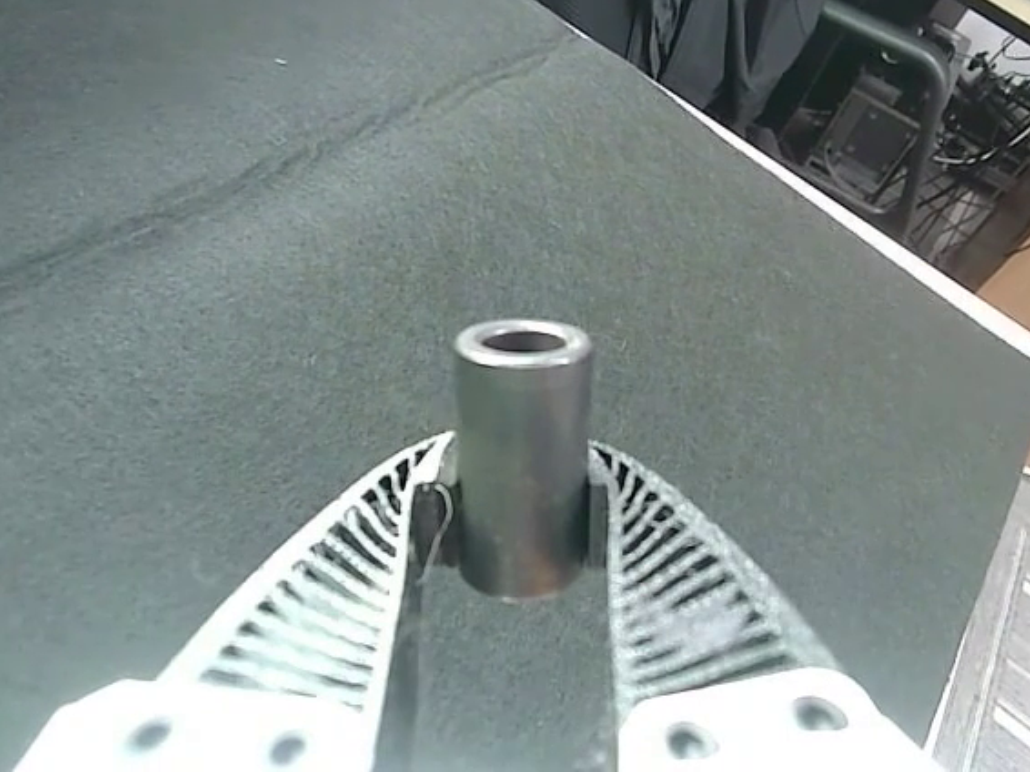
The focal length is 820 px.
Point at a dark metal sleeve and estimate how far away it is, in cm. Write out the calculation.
Pixel: (523, 370)
Edge pixels: (524, 321), (524, 596)
Size in the image = 596 - 321 = 275 px
Physical size ~ 4.1 cm
Depth = focal length * physical size / size in the image = 820 * 4.1 / 275 = 12.2 cm
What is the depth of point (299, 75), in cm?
38.3
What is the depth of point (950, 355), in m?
0.390
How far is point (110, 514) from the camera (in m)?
0.228
